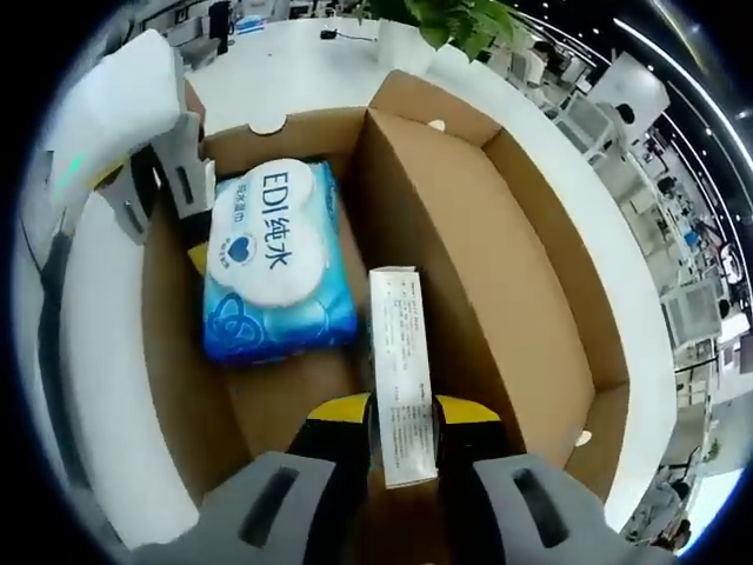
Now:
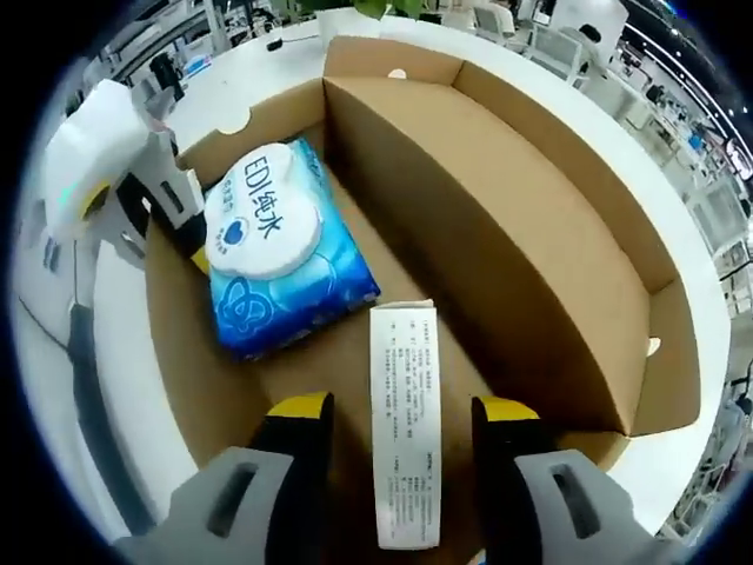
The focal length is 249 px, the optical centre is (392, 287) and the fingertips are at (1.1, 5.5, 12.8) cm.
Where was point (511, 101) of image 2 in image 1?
[530, 181]
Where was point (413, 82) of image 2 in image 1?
[448, 137]
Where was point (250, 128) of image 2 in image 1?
[280, 135]
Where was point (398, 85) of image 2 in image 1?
[434, 136]
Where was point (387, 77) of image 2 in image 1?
[427, 125]
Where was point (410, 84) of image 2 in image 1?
[445, 137]
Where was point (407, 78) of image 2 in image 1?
[444, 130]
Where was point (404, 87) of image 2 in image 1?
[438, 141]
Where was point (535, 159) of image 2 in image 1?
[530, 240]
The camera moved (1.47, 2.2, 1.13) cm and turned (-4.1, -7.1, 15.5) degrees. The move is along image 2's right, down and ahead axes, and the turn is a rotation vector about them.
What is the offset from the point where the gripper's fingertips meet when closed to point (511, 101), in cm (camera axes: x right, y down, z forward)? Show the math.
Match in image 1: (530, 181)
Lens distortion: too large to triangulate
Depth ≈ 16.3 cm
Right of the camera ≈ 11.0 cm
Down from the camera ≈ -17.2 cm
Offset = (right, down, depth) - fingertips = (11.0, -17.2, 16.3) - (1.1, 5.5, 12.8) = (9.9, -22.7, 3.5) cm
Is that point where the fingertips would close? no
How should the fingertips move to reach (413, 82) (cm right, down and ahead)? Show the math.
Match in image 1: (448, 137)
Lens distortion: too large to triangulate
Depth ≈ 16.7 cm
Right of the camera ≈ 1.9 cm
Down from the camera ≈ -18.4 cm
Offset = (right, down, depth) - fingertips = (1.9, -18.4, 16.7) - (1.1, 5.5, 12.8) = (0.8, -23.9, 3.9) cm
Is that point where the fingertips would close? no
